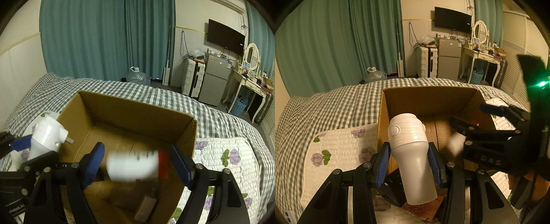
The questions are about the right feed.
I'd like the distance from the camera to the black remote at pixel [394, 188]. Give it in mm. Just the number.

122

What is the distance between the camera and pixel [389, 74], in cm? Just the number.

203.9

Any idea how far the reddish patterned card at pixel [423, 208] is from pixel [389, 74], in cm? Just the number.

221.9

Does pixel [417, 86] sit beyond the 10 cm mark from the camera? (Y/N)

Y

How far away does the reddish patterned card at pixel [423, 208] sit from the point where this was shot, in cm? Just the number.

16.0

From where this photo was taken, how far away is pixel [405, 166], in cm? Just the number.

9.9

